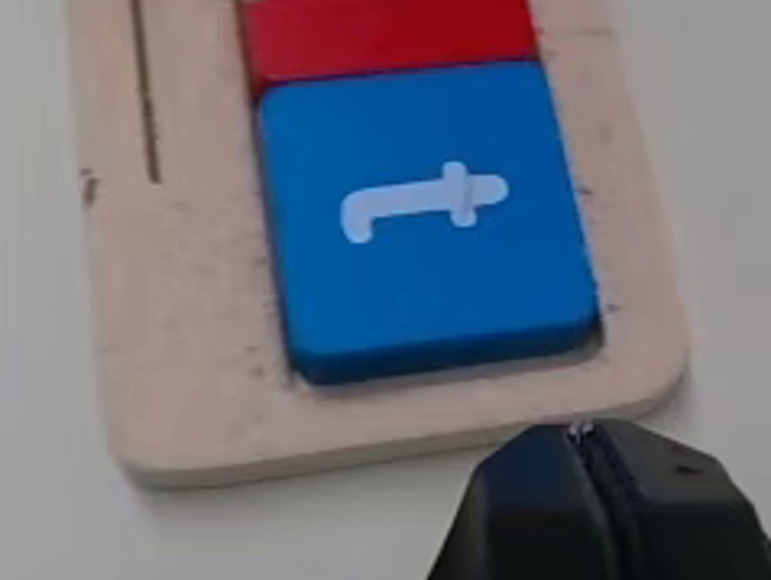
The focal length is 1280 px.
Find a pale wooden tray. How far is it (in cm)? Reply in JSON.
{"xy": [205, 403], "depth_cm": 13.4}
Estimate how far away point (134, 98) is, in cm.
14.4
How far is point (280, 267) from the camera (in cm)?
13.7
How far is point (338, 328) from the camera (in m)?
0.134
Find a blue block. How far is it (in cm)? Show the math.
Position in the image: (422, 202)
Edge pixels: (272, 239), (573, 197)
Apparent span = √((573 - 272)² + (239 - 197)²) = 304 px
Physical span ≈ 3.3 cm
Distance = focal length × physical span / apparent span = 1280 × 3.3 / 304 = 13.9 cm
